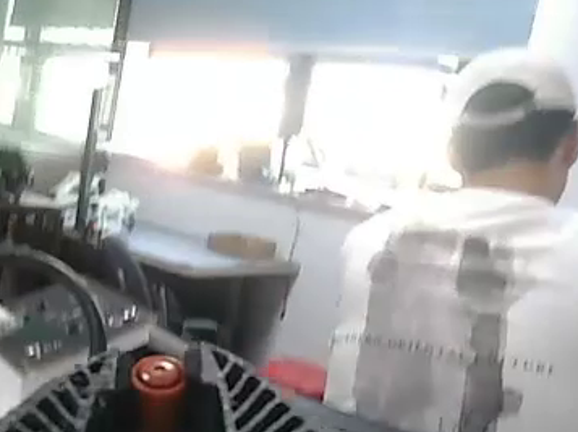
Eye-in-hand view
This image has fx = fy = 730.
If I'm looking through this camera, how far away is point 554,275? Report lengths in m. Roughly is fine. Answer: 0.8
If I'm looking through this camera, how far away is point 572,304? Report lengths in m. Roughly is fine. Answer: 0.8
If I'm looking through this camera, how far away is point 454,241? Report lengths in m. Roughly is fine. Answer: 0.8
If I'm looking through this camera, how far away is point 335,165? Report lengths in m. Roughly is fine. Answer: 2.3
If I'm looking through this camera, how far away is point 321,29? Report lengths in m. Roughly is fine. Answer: 2.3
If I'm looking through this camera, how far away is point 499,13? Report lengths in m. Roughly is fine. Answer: 2.0
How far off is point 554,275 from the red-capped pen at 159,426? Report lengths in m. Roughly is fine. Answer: 0.7
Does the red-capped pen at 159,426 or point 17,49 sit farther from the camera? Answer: point 17,49
